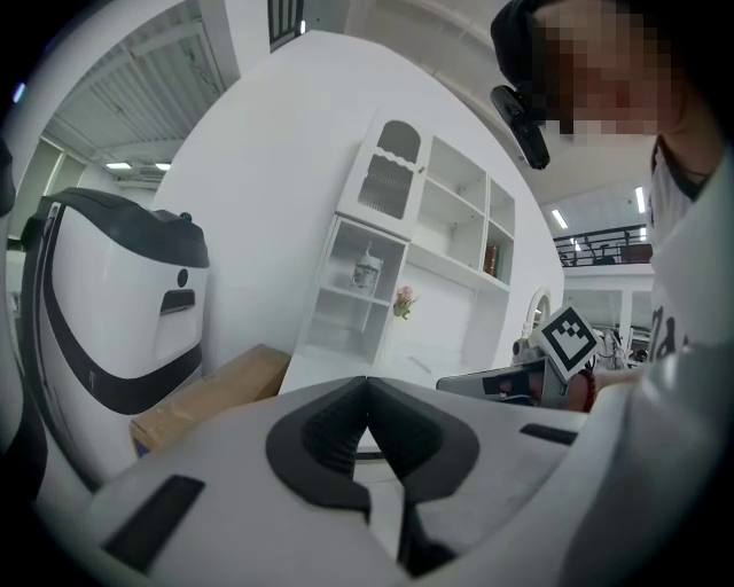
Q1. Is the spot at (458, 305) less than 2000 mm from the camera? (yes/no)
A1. yes

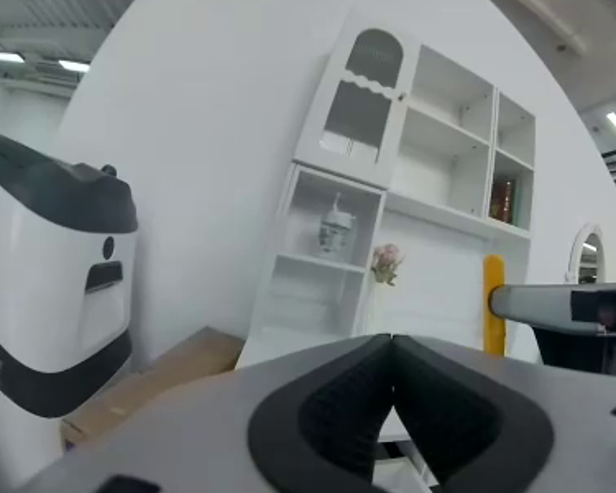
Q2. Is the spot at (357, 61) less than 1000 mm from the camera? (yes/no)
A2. yes

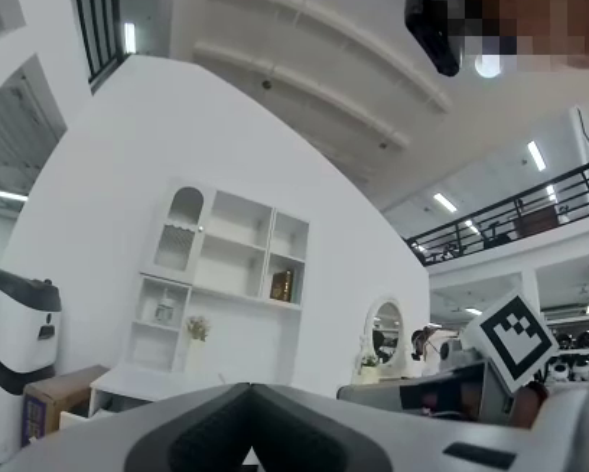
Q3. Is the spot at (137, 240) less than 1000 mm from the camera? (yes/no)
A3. no

